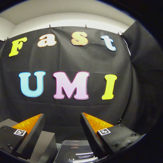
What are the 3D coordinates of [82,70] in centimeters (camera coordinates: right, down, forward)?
(1.1, -12.6, 75.6)

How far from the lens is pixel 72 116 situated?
72.8cm

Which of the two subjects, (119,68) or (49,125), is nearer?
(49,125)

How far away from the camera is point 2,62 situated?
0.568 metres

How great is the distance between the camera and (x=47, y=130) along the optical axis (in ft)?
2.209

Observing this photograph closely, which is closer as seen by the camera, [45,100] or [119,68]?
[45,100]

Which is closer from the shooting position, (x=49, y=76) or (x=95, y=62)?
(x=49, y=76)

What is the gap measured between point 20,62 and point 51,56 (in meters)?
0.410

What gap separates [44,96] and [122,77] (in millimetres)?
950

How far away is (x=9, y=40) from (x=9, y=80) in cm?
81.1

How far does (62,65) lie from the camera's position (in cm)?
72.6

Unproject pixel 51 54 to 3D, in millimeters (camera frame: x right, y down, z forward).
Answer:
(-307, -346, 707)

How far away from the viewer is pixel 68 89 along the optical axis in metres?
0.729

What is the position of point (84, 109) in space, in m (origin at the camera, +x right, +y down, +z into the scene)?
(0.041, 0.344, 0.750)

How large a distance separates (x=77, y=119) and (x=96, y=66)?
69.6cm

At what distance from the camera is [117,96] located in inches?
32.45

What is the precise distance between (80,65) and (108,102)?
0.568 metres

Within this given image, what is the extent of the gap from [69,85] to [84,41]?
629 millimetres

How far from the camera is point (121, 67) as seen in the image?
2.762 ft

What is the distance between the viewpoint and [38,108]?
67.2cm

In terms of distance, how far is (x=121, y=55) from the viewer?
0.856m
